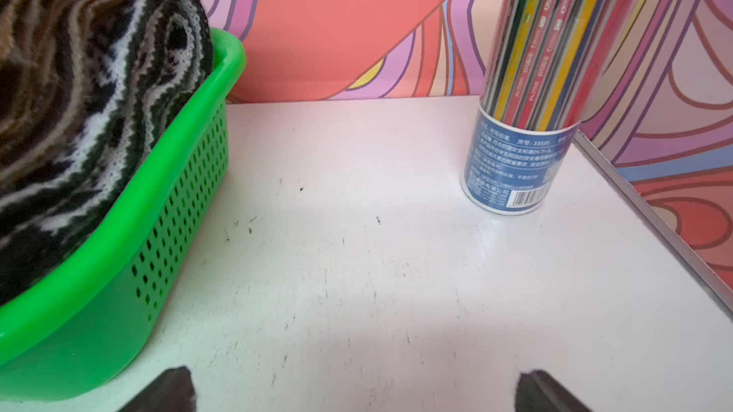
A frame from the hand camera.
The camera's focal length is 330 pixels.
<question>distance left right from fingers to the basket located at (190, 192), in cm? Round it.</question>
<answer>11cm left.</answer>
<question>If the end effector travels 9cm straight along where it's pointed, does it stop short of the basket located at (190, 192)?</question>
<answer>Yes.</answer>
